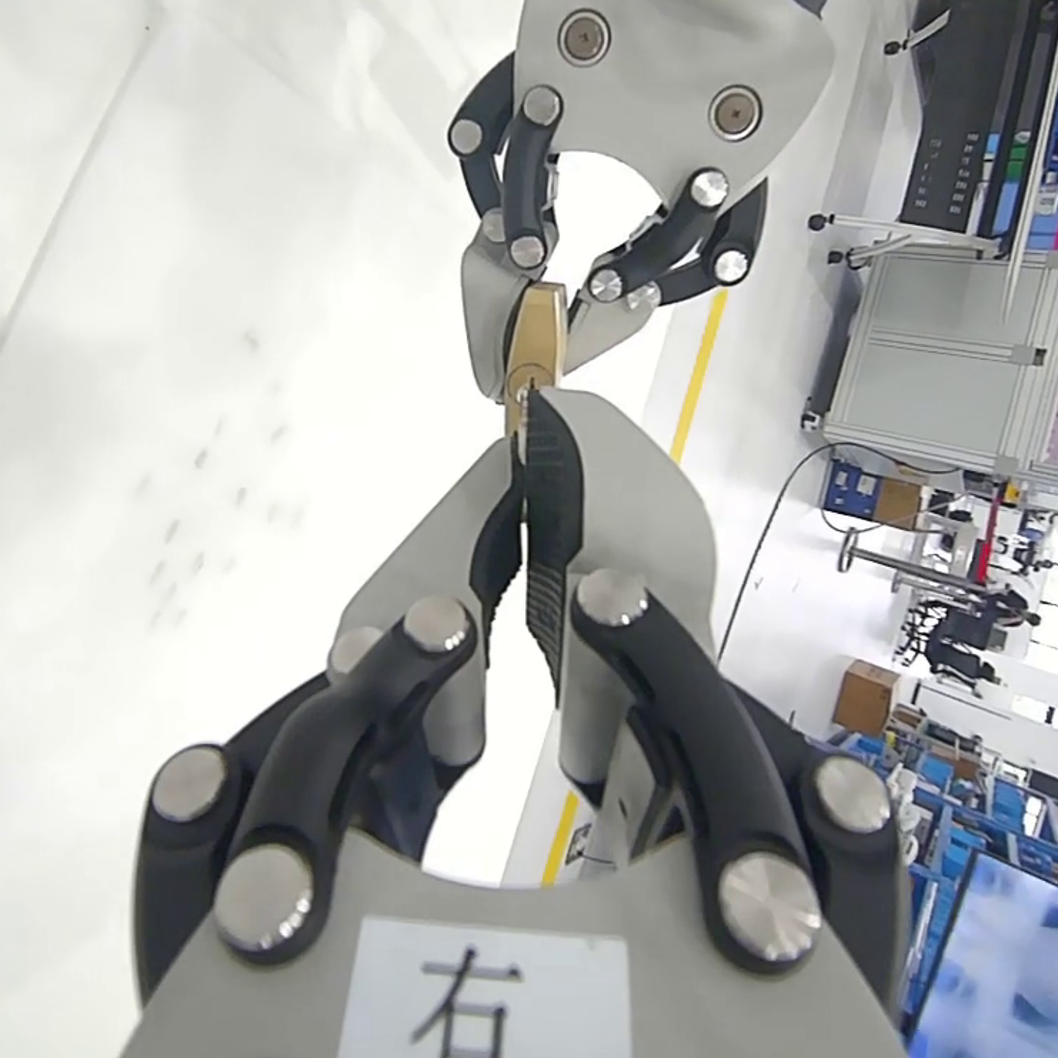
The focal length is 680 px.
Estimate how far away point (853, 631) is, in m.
4.829
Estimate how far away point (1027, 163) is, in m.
2.314
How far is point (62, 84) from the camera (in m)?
0.203
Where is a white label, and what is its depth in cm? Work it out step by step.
Position in the image: (450, 1011)
Endpoints: (347, 1003), (630, 1027)
Apparent size = √((630 - 347)² + (1027 - 1003)²) = 284 px
True size ≈ 2.3 cm
Depth = focal length × true size / apparent size = 680 × 2.3 / 284 = 5.5 cm
